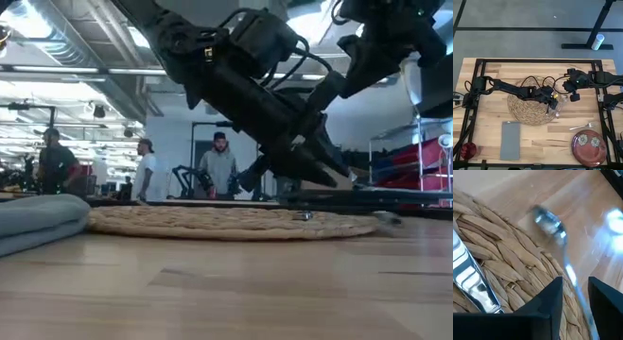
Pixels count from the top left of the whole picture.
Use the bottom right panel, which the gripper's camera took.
Compared with the jaws, the silver spoon @ <555, 232> is off to the left.
From the lens, the silver spoon @ <555, 232> is about 0.190m away.
